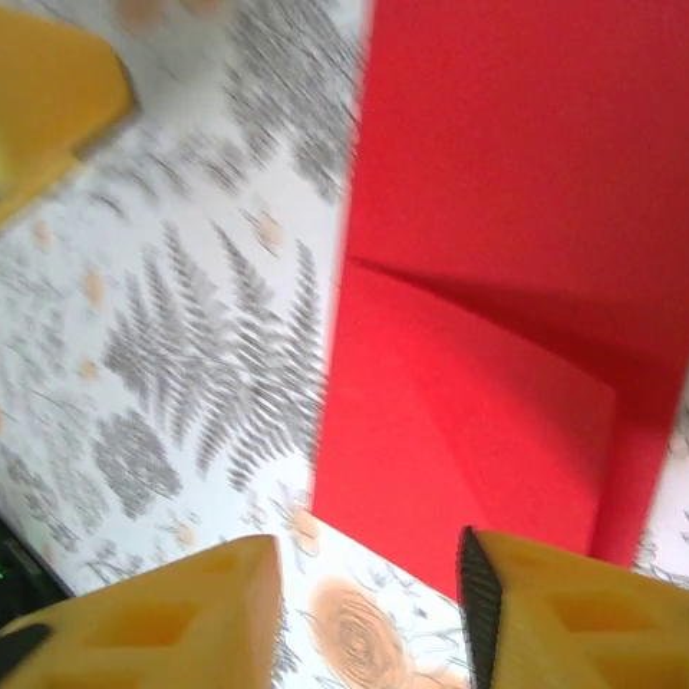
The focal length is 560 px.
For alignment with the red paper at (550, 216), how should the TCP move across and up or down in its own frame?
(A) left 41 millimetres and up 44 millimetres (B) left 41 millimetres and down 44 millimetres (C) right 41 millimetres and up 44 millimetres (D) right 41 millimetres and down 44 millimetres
C

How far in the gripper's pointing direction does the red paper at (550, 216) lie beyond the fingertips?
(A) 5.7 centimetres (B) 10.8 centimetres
A

